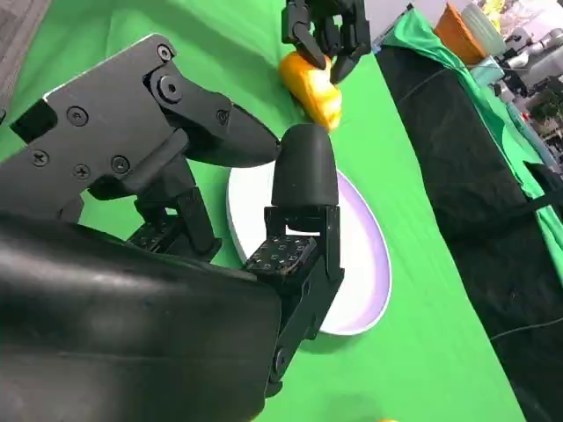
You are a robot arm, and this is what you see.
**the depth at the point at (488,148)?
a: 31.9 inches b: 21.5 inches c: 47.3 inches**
a

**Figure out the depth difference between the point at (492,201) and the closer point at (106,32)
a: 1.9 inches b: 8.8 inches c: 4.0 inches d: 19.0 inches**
d

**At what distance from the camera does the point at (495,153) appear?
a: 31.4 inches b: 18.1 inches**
a

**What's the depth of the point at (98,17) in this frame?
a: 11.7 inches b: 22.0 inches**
a

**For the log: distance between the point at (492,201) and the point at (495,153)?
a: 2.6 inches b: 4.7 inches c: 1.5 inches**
b

